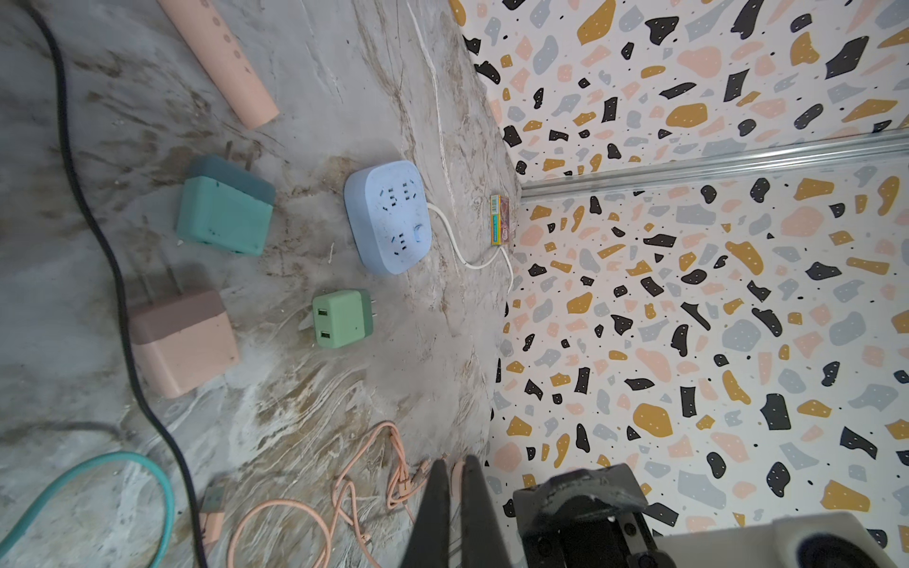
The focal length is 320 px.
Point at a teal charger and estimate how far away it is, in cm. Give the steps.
Position in the image: (228, 199)
Edges: (216, 246), (237, 166)
Size in the image = √((237 - 216)² + (246 - 166)²) = 83 px
Physical size ≈ 4.6 cm
Depth = focal length × physical size / size in the image = 320 × 4.6 / 83 = 17.7 cm
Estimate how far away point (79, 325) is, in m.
0.151
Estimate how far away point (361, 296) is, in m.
0.277
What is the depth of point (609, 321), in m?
0.689
